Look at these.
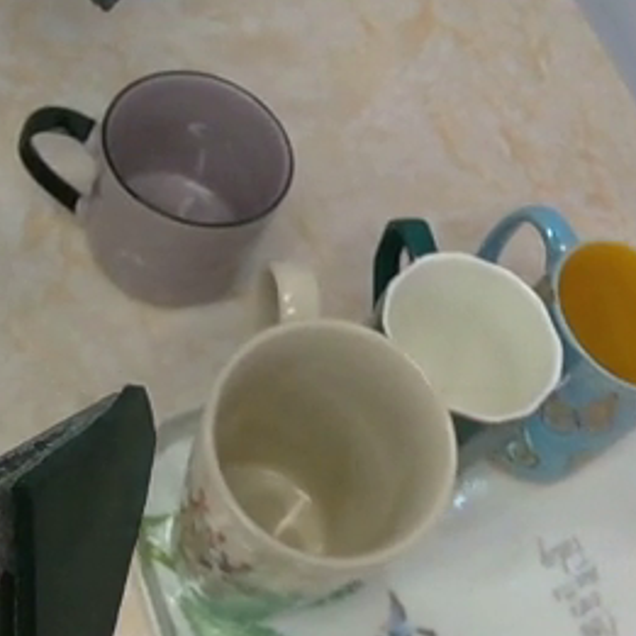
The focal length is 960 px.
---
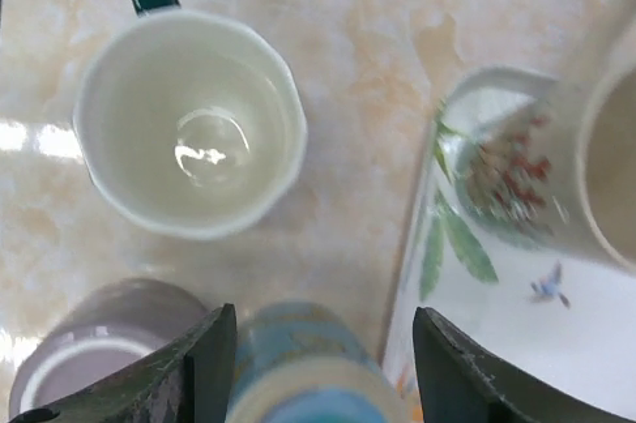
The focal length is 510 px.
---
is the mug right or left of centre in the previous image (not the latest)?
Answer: left
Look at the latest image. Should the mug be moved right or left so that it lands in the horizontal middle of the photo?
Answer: right
